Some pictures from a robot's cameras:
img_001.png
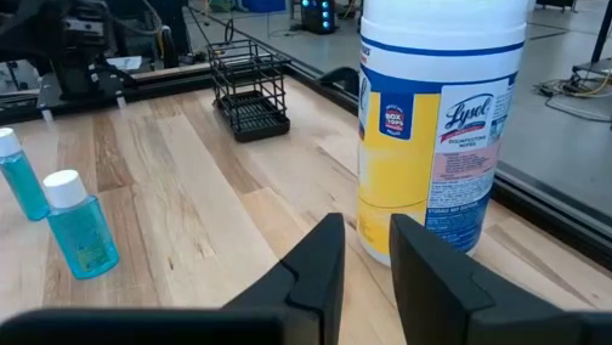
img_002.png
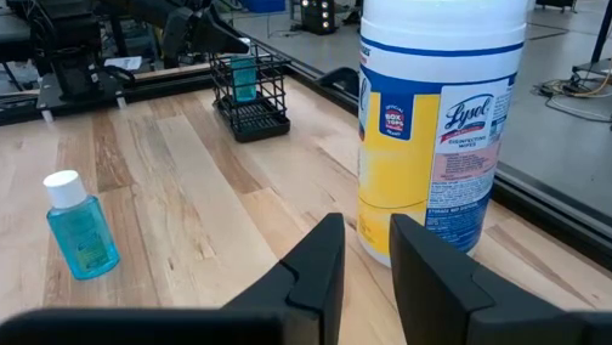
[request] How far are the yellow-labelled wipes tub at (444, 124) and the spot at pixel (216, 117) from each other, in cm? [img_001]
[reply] 44.6 cm.
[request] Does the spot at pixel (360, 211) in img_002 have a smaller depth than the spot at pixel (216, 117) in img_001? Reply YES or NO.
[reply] YES.
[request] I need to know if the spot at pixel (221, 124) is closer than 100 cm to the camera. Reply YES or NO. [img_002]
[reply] YES.
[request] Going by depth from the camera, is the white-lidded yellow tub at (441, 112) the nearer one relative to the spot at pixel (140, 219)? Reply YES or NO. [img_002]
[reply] YES.
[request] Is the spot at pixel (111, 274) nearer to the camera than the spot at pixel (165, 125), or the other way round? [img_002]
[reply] The spot at pixel (111, 274).
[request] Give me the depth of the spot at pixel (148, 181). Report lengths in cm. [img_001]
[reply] 46.4 cm.
